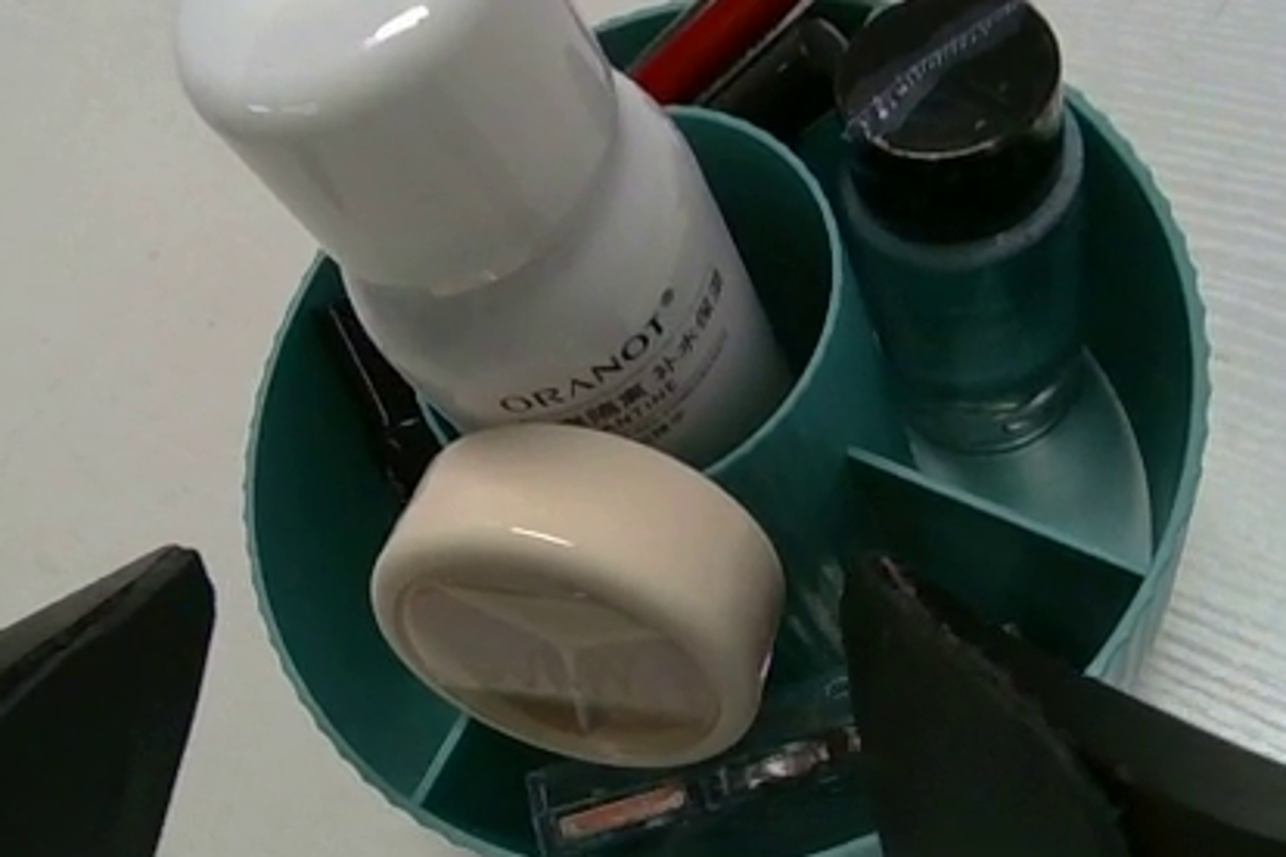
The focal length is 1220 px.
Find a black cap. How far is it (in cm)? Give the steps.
Position in the image: (952, 85)
Edges: (840, 114), (1060, 114)
Apparent size = 1060 - 840 = 220 px
Actual size ≈ 2.8 cm
Depth = focal length · actual size / apparent size = 1220 · 2.8 / 220 = 15.5 cm
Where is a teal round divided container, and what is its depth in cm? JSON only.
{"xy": [1054, 535], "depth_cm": 15.2}
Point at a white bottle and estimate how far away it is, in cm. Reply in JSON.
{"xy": [383, 41], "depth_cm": 10.3}
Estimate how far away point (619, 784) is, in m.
0.167
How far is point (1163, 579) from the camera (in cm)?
15.1
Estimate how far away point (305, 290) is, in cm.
21.9
